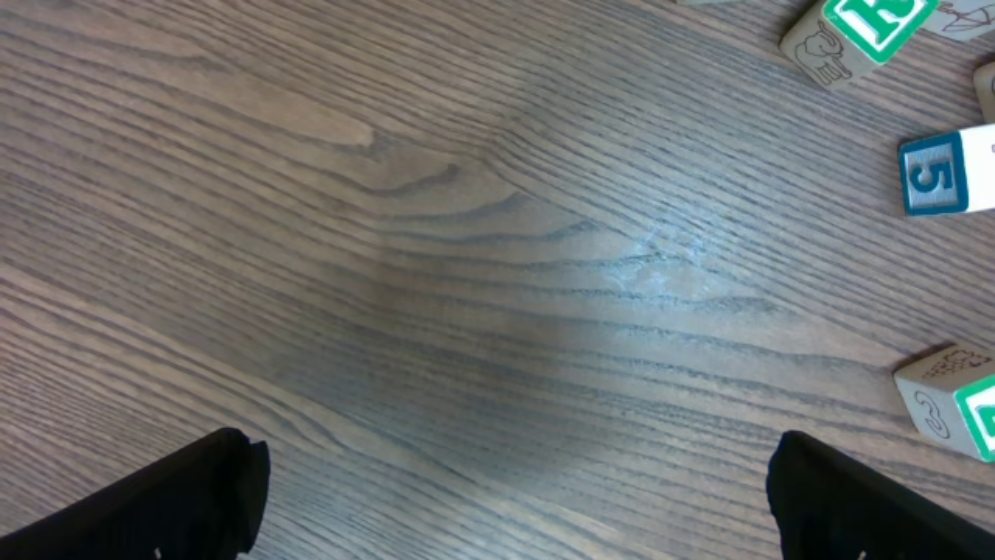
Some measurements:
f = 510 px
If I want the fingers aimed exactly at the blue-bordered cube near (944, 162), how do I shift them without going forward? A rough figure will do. Right by 166 mm / up by 30 mm
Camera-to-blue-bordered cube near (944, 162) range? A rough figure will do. 186 mm
